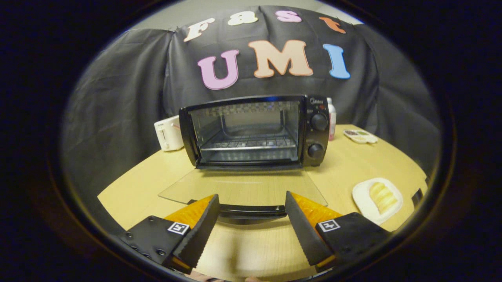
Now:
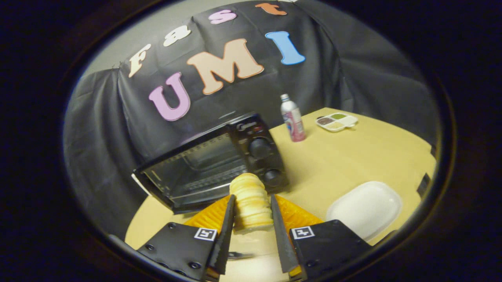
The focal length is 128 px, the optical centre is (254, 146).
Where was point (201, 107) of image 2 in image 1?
[246, 85]
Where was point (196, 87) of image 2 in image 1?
[248, 67]
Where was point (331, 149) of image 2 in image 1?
[353, 152]
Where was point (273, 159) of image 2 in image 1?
[323, 135]
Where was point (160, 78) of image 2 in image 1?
[216, 50]
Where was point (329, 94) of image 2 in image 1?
[358, 115]
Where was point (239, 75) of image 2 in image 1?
[290, 71]
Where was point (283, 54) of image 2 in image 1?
[333, 66]
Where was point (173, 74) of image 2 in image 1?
[231, 50]
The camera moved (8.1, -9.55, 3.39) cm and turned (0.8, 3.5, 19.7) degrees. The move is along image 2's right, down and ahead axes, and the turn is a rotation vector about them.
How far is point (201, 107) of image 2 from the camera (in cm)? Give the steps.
Match in image 1: (246, 85)
Lens distortion: too large to triangulate
Depth by eye ≈ 64.1 cm
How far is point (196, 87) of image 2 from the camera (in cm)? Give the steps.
Match in image 1: (248, 67)
Lens distortion: too large to triangulate
Depth by eye ≈ 58.3 cm
